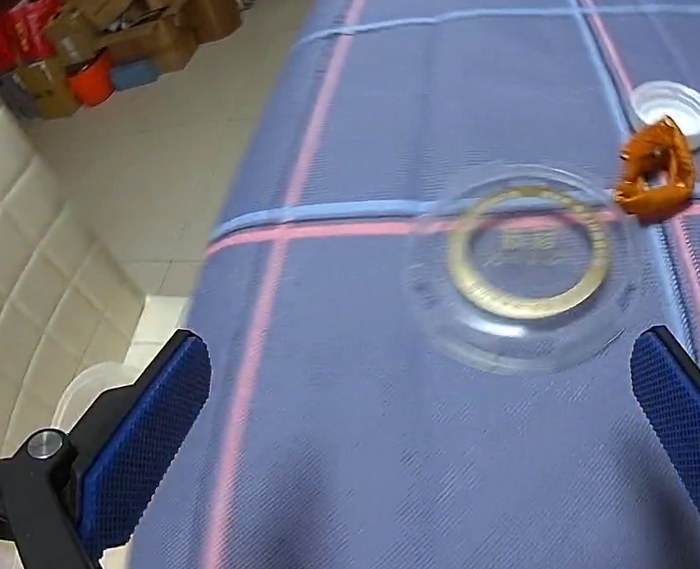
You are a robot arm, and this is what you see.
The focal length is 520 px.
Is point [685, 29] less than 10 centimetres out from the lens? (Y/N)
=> N
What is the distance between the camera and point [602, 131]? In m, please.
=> 0.205 metres
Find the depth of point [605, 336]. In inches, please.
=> 6.1 inches
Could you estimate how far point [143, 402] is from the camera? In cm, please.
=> 8.8 centimetres
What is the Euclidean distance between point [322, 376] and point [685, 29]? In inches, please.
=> 11.0 inches
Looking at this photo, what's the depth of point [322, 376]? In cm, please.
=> 17.4 centimetres
